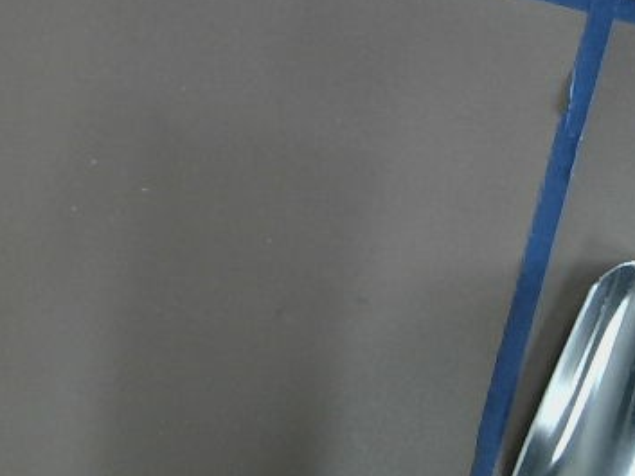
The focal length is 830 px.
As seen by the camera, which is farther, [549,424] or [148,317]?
[148,317]

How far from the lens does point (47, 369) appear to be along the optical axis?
347 mm

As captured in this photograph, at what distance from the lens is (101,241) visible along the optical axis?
34.0cm

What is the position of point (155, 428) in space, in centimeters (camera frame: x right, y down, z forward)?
(-6.4, 7.5, 34.5)

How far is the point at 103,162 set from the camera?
33.7cm

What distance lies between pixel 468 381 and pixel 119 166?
0.162 m

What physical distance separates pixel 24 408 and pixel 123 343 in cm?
4.8

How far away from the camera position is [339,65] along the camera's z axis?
323 millimetres

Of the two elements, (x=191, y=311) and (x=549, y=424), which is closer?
(x=549, y=424)

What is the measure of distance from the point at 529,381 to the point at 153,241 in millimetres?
158

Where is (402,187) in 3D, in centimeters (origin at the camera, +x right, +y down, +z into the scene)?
(3.3, -2.0, 32.5)

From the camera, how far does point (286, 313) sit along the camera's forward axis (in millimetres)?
335

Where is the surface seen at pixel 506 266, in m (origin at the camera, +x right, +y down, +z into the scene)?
(0.074, 0.011, 0.324)

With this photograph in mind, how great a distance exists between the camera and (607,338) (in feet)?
1.021

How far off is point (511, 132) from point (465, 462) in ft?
0.430

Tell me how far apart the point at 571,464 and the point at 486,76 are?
150 mm

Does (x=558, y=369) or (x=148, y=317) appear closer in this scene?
(x=558, y=369)

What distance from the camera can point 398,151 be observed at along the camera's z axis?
0.324 meters

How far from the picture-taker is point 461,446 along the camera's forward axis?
0.332 meters

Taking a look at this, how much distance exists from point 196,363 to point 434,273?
10.1 centimetres

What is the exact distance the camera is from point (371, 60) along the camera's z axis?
1.054 feet
